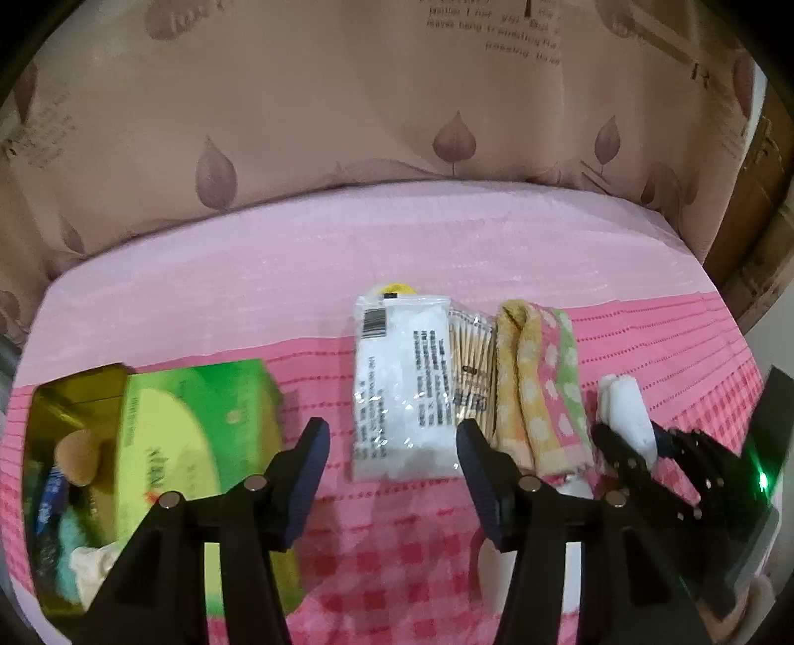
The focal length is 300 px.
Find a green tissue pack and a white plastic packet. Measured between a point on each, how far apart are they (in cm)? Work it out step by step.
Green tissue pack: pixel (197, 428), depth: about 11.8 cm
White plastic packet: pixel (403, 386), depth: about 15.7 cm
Difference in the image plane: about 10.0 cm
Depth difference = 15.7 - 11.8 = 3.9 cm
Straight-line distance = sqrt(difference in the image plane^2 + depth difference^2) = sqrt(10.0^2 + 3.9^2) = 10.7 cm
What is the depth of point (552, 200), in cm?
34.0
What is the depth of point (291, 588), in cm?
10.7
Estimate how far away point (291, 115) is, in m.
0.239
